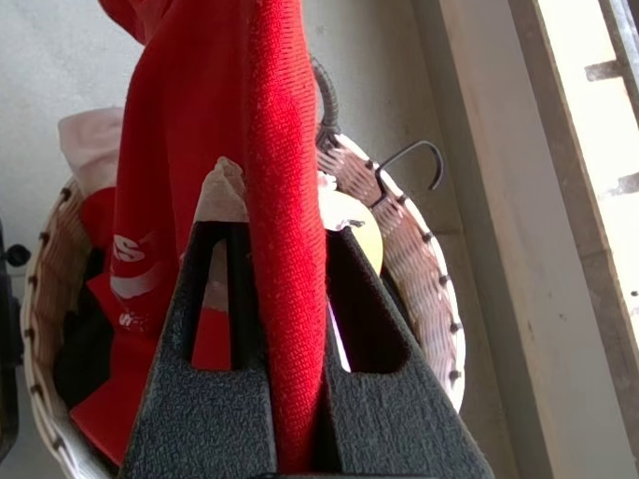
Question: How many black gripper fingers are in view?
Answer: Two fingers

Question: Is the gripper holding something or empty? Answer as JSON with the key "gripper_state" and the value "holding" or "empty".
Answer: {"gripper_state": "holding"}

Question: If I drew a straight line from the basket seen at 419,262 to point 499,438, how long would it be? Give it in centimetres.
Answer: 42.3 centimeters

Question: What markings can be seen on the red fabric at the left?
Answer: It has white markings, including one that looks like a letter S.

